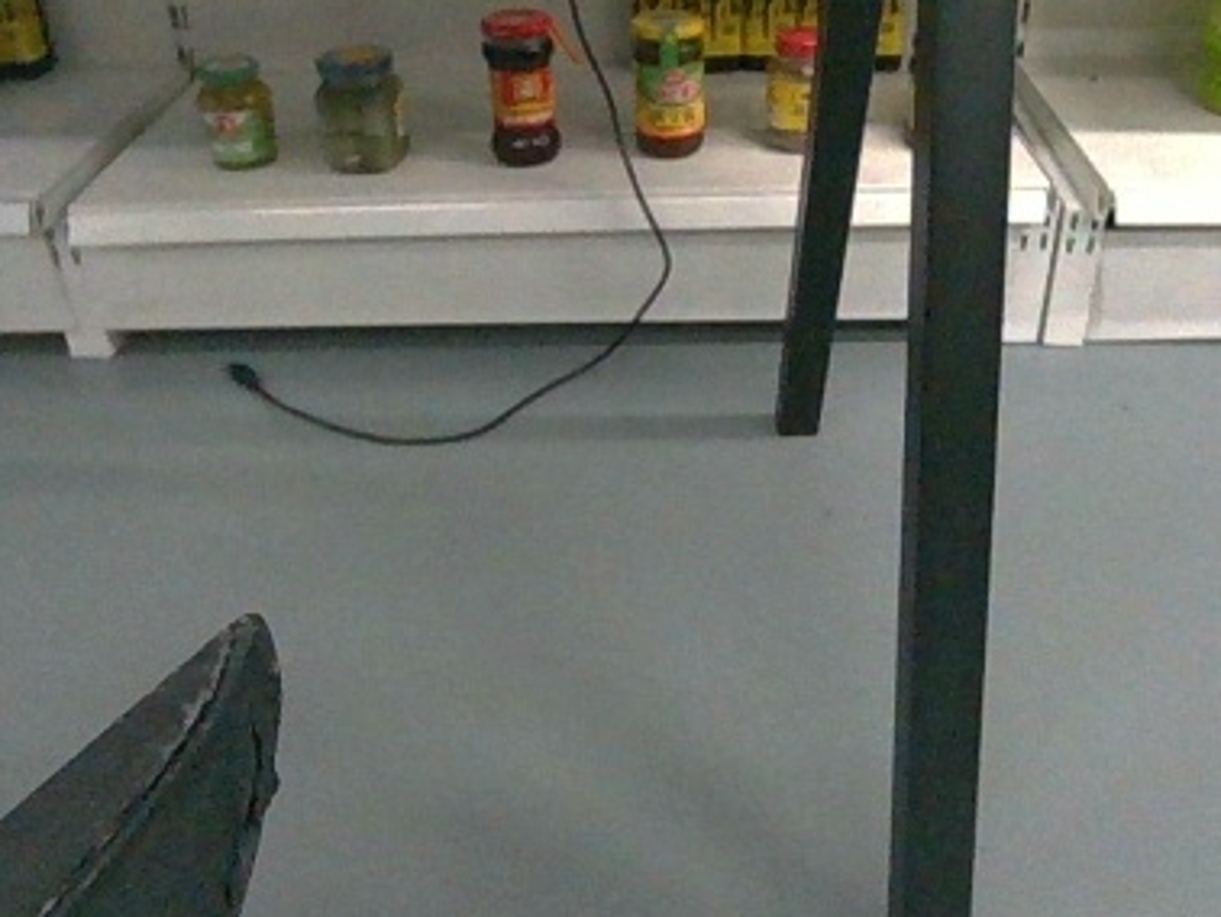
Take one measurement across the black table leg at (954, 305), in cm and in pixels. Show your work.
Real span ≈ 4.0 cm
Edge pixels: (914, 304), (1004, 308)
Span in pixels = √((1004 - 914)² + (308 - 304)²) = 90 px
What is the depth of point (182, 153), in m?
1.285
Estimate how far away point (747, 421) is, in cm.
116.7
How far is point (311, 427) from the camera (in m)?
1.164
